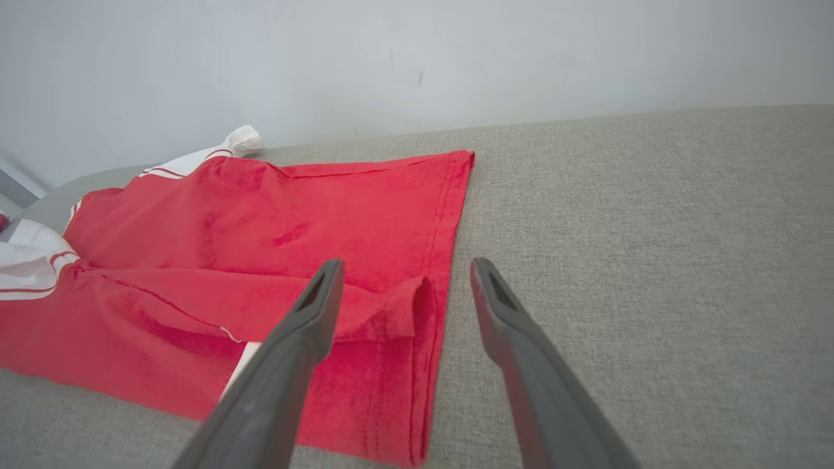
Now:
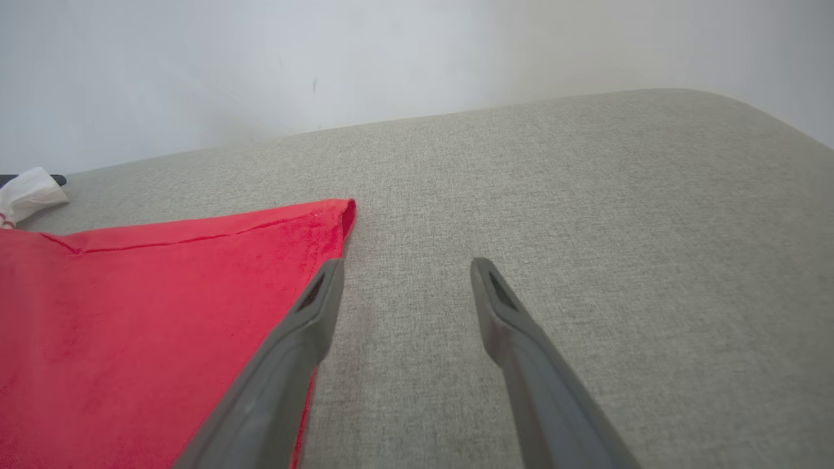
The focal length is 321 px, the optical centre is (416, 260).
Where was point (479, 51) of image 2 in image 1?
[608, 42]
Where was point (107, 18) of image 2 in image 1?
[240, 14]
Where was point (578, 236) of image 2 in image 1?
[732, 307]
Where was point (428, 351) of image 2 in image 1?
hidden
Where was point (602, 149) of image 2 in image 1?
[762, 193]
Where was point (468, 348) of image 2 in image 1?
[610, 416]
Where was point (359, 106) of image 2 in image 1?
[468, 99]
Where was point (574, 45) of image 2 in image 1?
[724, 36]
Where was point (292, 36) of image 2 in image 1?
[409, 30]
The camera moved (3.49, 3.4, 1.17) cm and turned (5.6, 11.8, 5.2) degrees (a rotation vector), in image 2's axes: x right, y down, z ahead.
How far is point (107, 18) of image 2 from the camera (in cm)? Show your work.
Same point in image 1: (240, 14)
Lens distortion: too large to triangulate
Depth by eye ≈ 33.3 cm
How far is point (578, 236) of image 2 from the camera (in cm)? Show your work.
Same point in image 1: (732, 307)
Lens distortion: too large to triangulate
Depth by eye ≈ 14.4 cm
